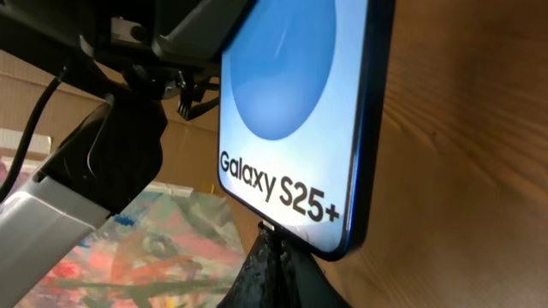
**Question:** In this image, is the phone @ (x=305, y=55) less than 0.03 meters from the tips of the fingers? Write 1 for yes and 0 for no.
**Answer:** 0

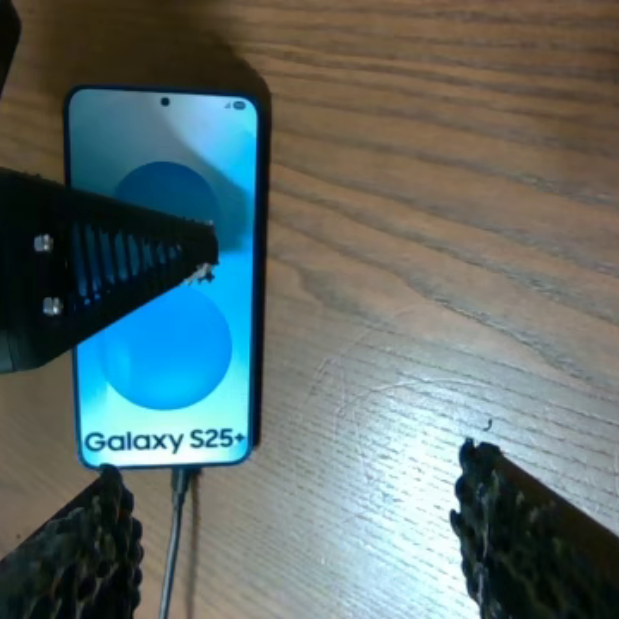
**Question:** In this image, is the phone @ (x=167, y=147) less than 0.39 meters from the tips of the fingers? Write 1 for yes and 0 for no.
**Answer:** 1

